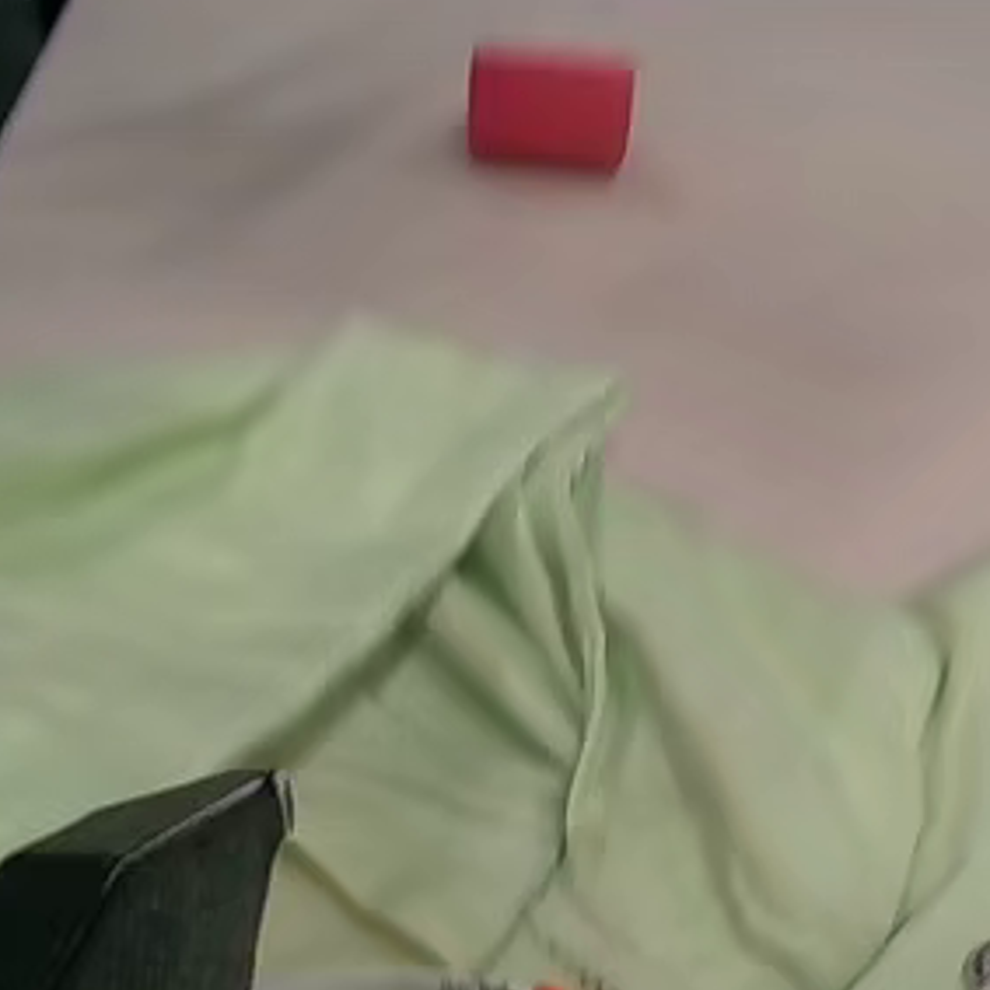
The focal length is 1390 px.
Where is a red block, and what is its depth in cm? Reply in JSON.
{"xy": [540, 106], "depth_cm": 40.6}
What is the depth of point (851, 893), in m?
0.22
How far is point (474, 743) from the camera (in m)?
0.23
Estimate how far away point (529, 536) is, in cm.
25.4
